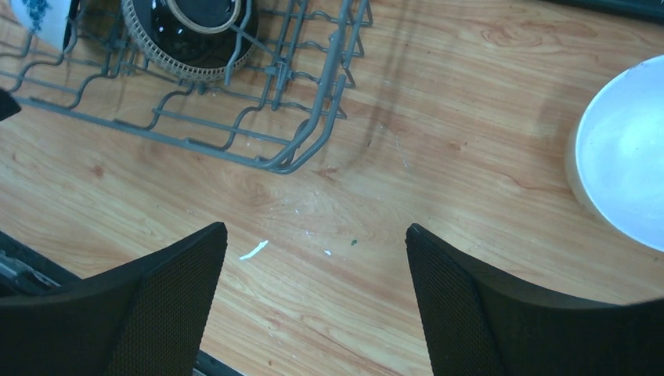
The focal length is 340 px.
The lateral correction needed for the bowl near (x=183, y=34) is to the left.
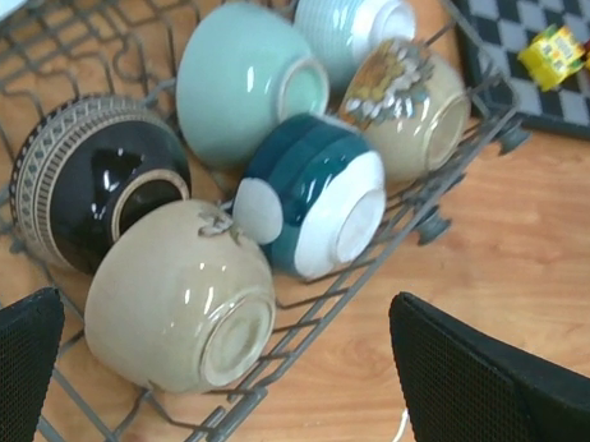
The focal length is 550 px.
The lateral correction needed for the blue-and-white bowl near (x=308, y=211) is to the right.
